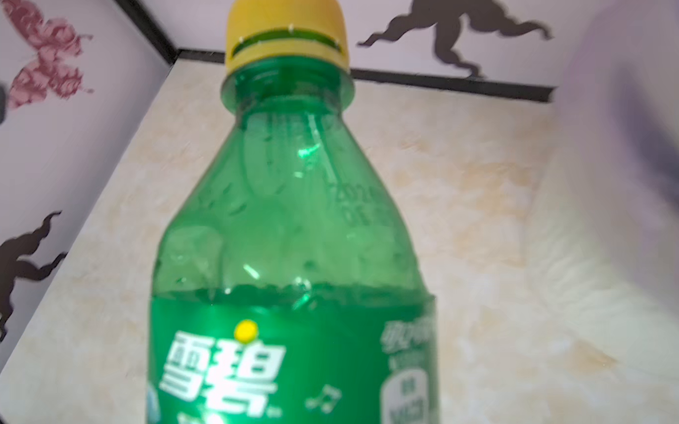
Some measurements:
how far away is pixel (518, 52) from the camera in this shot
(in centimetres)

48.1 centimetres

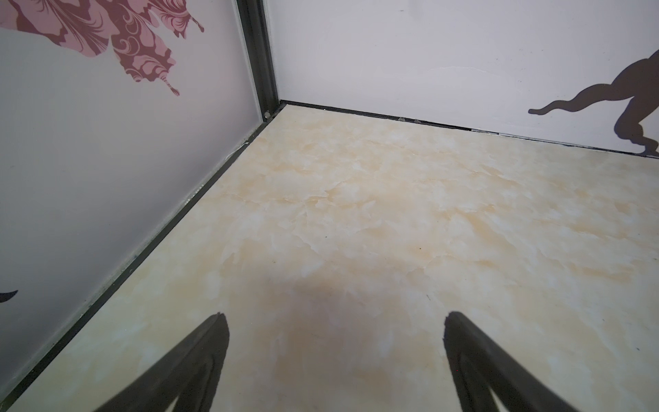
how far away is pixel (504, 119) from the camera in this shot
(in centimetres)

38.8 centimetres

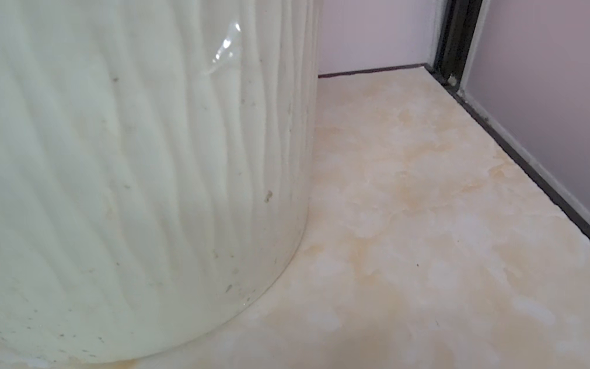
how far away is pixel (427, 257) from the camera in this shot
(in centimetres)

25.6 centimetres

